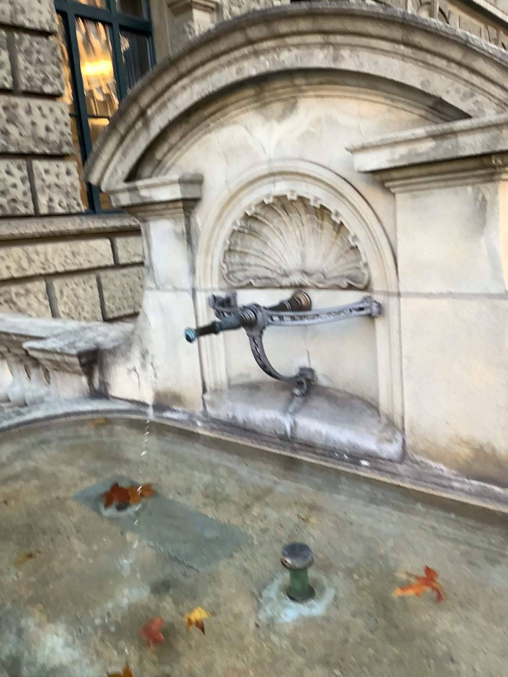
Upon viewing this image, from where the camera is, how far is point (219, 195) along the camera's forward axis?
213 centimetres

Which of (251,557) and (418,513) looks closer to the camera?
(418,513)

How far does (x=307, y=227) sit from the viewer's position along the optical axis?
2.01 metres

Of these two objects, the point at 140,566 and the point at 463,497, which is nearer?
the point at 140,566

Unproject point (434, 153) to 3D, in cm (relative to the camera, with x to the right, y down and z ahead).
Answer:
(47, -46, 146)

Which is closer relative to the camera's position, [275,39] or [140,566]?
[140,566]

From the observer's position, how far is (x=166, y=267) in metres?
2.35

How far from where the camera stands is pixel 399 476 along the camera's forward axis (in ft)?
5.99

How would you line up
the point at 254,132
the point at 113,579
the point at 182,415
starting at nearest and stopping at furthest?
the point at 113,579 → the point at 254,132 → the point at 182,415

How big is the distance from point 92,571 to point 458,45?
1.60 metres

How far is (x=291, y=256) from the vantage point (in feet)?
6.91

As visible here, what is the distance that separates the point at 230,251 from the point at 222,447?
2.74 ft

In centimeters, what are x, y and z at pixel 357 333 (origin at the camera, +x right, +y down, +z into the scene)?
(36, 1, 195)

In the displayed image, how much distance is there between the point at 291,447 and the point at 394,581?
78 cm

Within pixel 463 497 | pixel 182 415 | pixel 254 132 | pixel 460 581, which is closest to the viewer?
pixel 460 581

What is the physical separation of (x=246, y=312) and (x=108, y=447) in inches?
55.7

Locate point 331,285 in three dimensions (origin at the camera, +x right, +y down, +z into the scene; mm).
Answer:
(278, -162, 2006)

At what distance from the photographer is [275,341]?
2.23 meters

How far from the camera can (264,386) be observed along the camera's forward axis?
2217 millimetres

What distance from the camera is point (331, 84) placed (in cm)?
174

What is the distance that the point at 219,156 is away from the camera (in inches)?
82.0

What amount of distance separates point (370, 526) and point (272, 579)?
41 cm

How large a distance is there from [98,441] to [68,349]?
513mm
